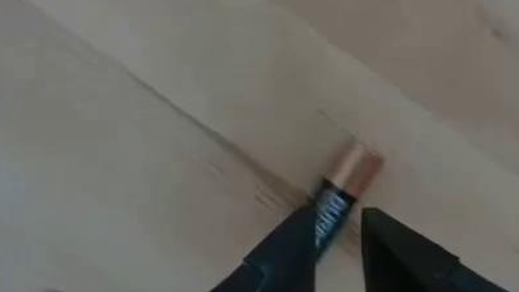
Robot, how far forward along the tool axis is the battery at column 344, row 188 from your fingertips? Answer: 0.027 meters
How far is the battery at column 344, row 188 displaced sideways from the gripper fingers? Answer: 0.004 meters to the right
